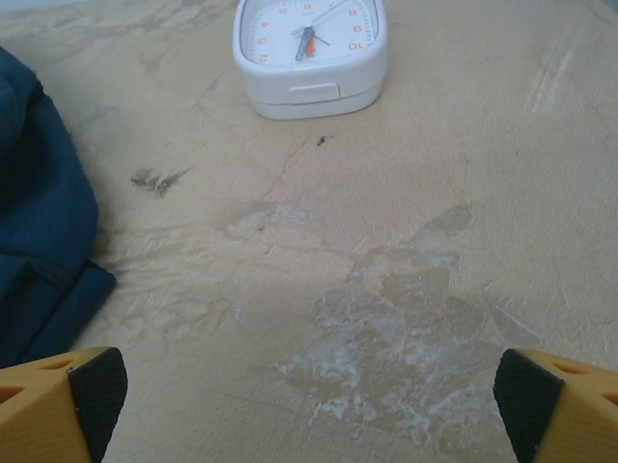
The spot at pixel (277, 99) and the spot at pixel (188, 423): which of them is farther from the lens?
The spot at pixel (277, 99).
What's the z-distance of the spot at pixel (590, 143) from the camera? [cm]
About 20.2 cm.
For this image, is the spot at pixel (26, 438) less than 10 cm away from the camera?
Yes.
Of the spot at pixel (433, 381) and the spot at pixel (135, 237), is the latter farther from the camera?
Yes.
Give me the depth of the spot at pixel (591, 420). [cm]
About 6.4 cm.
